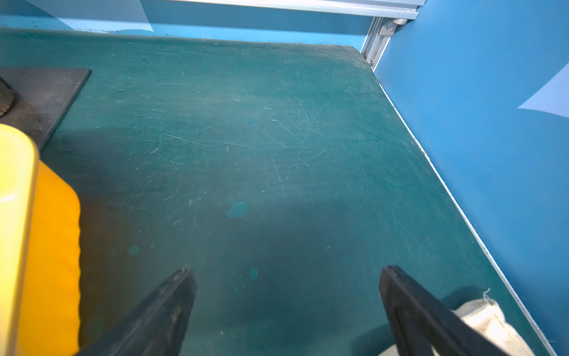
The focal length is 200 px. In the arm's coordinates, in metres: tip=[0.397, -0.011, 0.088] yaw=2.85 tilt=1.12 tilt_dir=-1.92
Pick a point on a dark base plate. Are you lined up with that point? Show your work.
Dark base plate: pixel (52, 85)
Going straight down, the gripper lands at: (274, 300)
Offset right in the picture: about -0.283 m
Offset up in the picture: about 0.202 m
Picture right, in the arm's axes = (cos(yaw), sin(yaw)) = (cos(2.85), sin(2.85)) = (-0.958, 0.287)
Picture up, in the arm's axes = (-sin(yaw), cos(yaw)) = (-0.287, -0.958)
Move = offset right * picture right + offset up * picture up = -0.283 * (-0.958, 0.287) + 0.202 * (-0.287, -0.958) = (0.213, -0.275) m
Target = tip + move = (0.397, -0.011) + (0.213, -0.275) = (0.610, -0.286) m
Length of the move = sqrt(0.213^2 + (-0.275)^2) = 0.348 m
Lined up (within 0.02 m)? 0.348 >= 0.02, so no
